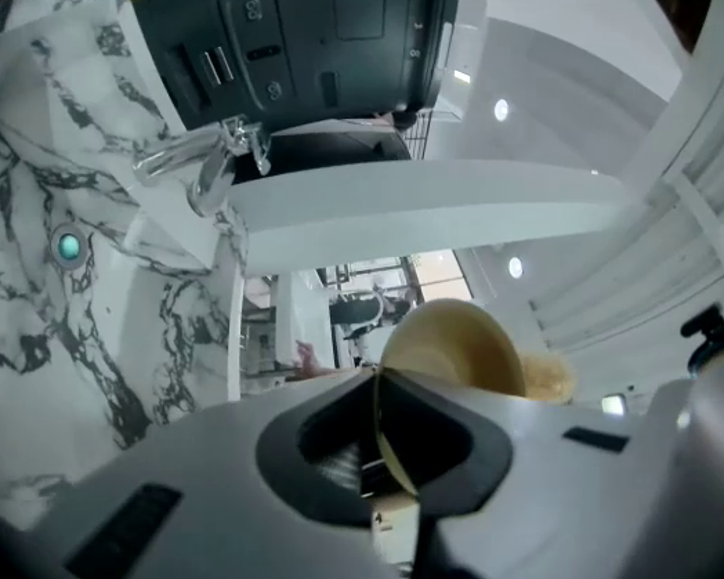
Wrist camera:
What's the camera depth reading for the point at (x=556, y=306), in centimetres? Digits only.
=> 154
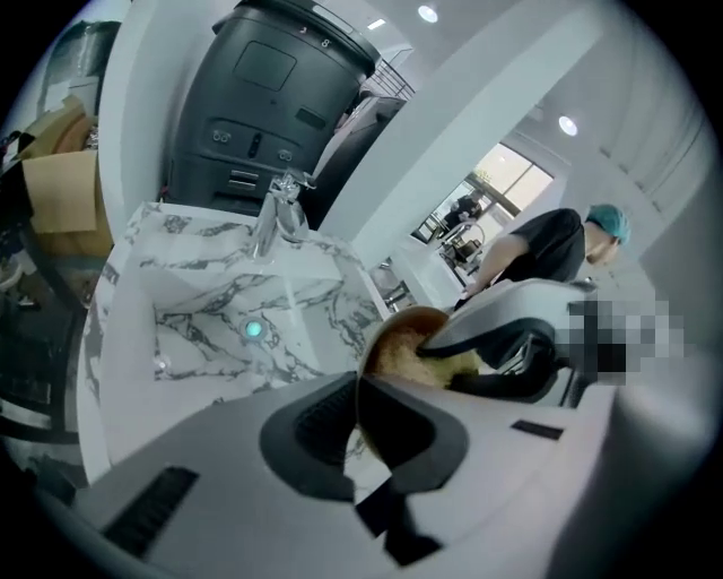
What's the camera depth reading for the teal-lit drain at (x=254, y=329), in centimetres? Digits only.
=> 32
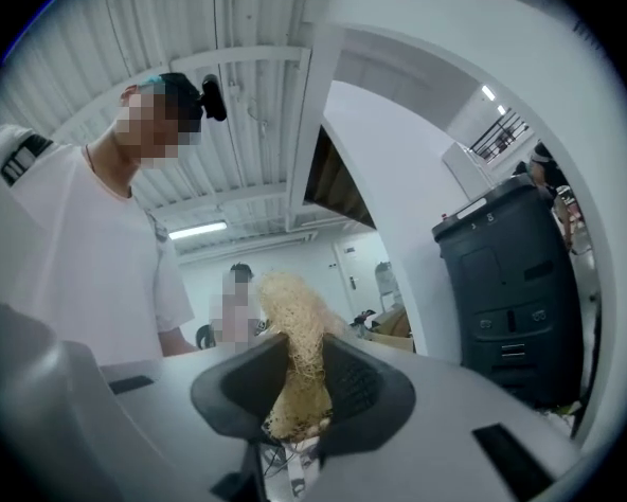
What's the camera depth reading for the scrubber at (x=289, y=310), in centimetres? Digits only.
=> 10
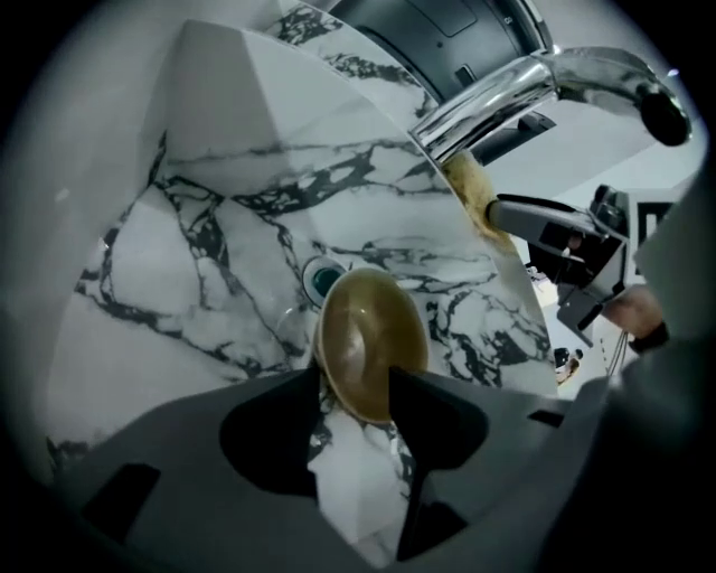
What's the camera depth reading for the point at (x=499, y=372), in centimetres? Digits only.
=> 16
